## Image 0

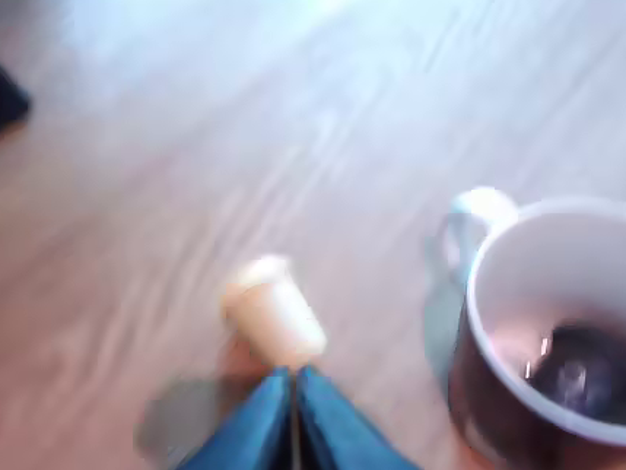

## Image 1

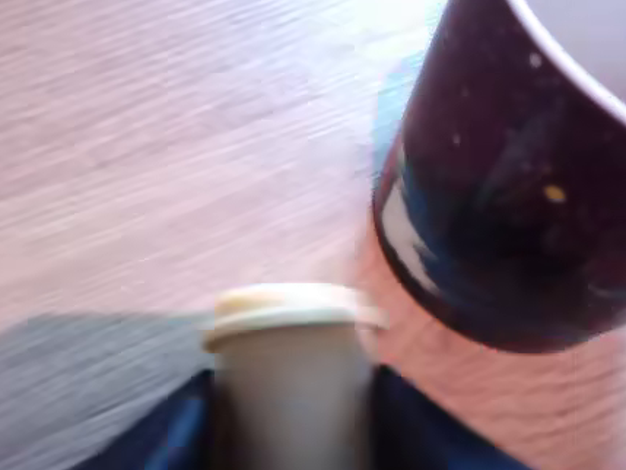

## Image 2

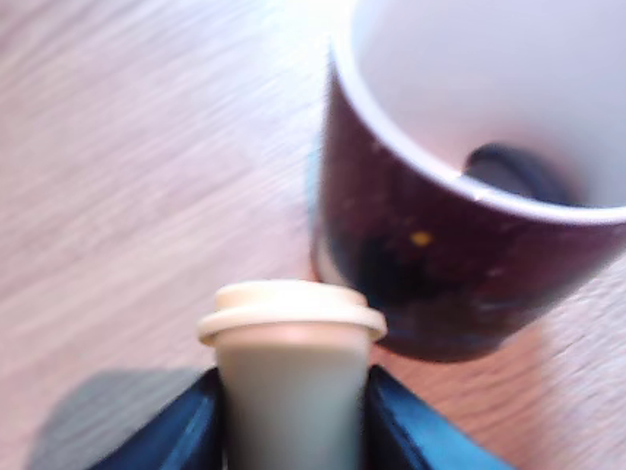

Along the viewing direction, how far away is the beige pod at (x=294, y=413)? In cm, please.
Its depth is about 11.1 centimeters.
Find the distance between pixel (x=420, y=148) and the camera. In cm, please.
20.0 centimeters.
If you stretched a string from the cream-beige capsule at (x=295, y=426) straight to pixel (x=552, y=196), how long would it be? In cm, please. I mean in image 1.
Around 5.6 centimeters, point to point.
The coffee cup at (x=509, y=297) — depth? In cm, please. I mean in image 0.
Maybe 26.0 centimeters.
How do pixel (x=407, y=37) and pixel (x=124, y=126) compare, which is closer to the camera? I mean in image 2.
Closer: pixel (x=407, y=37)
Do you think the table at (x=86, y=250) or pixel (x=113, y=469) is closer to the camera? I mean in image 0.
Closer: pixel (x=113, y=469)
